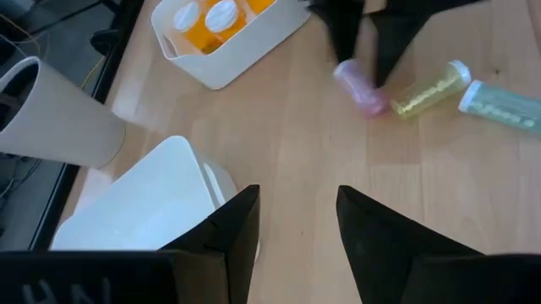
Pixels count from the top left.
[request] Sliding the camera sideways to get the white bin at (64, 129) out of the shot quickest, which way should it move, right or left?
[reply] right
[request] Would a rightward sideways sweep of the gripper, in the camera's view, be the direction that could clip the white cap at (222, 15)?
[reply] no
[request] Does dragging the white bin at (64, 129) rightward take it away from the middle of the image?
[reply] no
